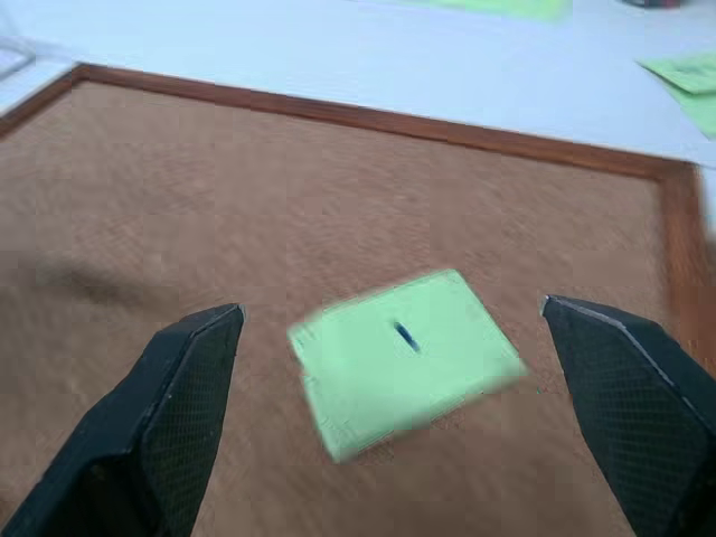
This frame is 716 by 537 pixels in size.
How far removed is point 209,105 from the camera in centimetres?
27.6

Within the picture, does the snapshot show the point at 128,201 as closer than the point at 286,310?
No

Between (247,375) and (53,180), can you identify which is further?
(53,180)

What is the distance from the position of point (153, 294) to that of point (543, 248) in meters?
0.167

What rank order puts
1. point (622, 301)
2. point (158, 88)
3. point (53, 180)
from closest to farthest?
point (622, 301) → point (53, 180) → point (158, 88)

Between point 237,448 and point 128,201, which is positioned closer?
point 237,448

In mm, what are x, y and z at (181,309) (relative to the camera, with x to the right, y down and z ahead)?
(-69, 16, 177)

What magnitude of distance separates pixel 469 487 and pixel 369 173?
15.1 cm

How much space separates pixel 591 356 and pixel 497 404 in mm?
71

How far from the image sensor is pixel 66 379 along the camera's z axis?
160mm

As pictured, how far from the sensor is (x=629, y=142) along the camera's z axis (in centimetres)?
25.4

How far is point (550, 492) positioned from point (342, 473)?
6.2cm

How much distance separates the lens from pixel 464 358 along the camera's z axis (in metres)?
0.159

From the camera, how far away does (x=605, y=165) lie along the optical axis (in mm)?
221

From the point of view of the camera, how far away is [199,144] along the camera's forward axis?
249 mm

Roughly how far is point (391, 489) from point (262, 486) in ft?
0.129

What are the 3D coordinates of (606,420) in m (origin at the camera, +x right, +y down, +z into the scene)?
(0.045, 0.027, 0.077)

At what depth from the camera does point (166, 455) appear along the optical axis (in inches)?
2.48

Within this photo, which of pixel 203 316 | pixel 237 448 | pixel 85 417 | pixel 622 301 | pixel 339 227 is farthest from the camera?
pixel 339 227

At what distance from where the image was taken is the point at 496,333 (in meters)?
0.165

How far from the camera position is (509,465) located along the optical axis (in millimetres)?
135

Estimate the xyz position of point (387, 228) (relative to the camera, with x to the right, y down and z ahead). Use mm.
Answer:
(16, -19, 201)

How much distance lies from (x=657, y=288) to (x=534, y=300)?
5.0 cm
